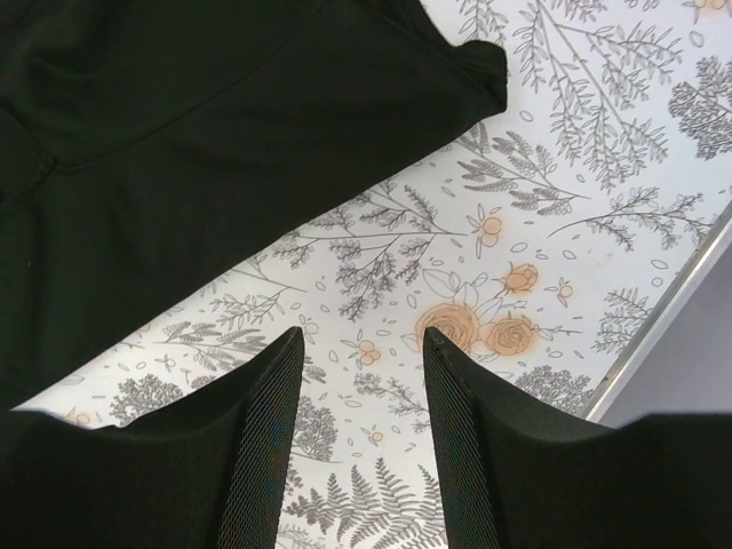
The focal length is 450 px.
Q1. Where is the black cloth at pixel x=176, y=132 left-right relative to the gripper fingers, and how far? Roughly is fine.
A1. Left 0.10 meters

Q2. How far ahead of your fingertips is the black cloth at pixel x=176, y=132, counting only the way the gripper faces? Roughly is fine.
A2. 0.13 meters

